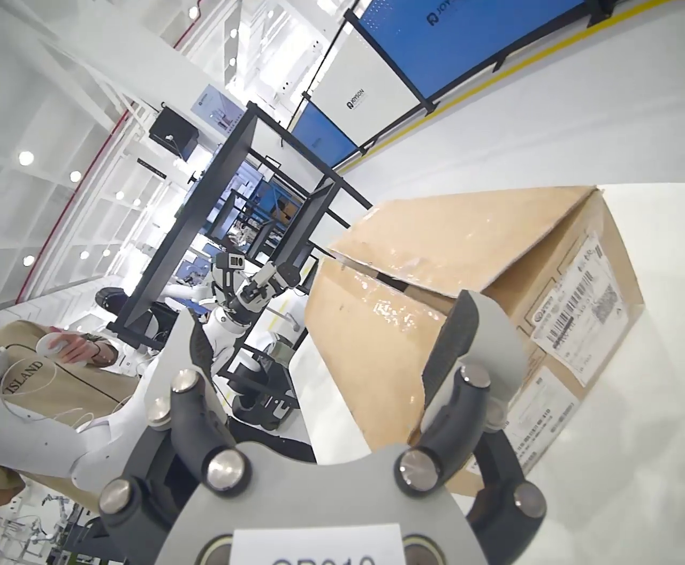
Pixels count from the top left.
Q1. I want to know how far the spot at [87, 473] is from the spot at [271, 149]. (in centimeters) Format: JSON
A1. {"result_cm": 314.8}

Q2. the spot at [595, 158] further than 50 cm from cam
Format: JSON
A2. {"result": true}

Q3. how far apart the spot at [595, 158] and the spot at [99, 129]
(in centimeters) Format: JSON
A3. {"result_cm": 586.1}

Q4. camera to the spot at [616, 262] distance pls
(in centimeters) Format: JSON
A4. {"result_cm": 17.9}

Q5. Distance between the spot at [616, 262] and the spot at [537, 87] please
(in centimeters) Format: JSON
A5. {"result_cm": 203.3}

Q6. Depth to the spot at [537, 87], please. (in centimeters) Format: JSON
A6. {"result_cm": 147.3}

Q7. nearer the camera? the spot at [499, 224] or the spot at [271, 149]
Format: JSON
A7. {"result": "spot at [499, 224]"}

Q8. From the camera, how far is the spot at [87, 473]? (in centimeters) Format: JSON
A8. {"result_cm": 41.6}

